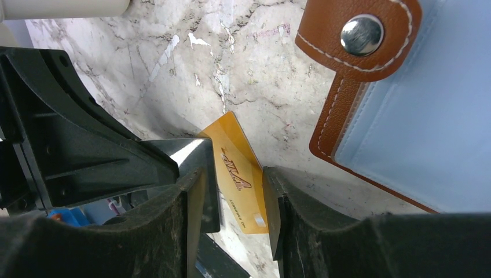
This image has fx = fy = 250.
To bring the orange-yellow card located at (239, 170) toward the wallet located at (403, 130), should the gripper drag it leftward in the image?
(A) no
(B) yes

(A) no

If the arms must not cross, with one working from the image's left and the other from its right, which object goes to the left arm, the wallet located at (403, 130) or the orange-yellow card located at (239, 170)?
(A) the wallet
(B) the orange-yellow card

(B) the orange-yellow card

